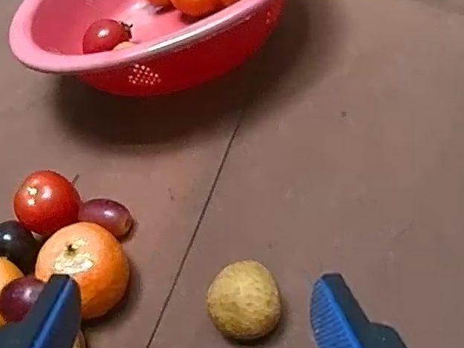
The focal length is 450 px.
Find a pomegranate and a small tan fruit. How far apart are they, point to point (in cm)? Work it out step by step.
Pomegranate: pixel (104, 36), depth ≈ 26.5 cm
Small tan fruit: pixel (243, 299), depth ≈ 14.1 cm
Difference in the image plane ≈ 14.1 cm
Depth difference = 26.5 - 14.1 = 12.4 cm
Total distance = √(difference in the image plane² + depth difference²) = √(14.1² + 12.4²) = 18.8 cm
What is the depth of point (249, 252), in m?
0.18
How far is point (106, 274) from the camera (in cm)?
16.4
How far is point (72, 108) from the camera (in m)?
0.28
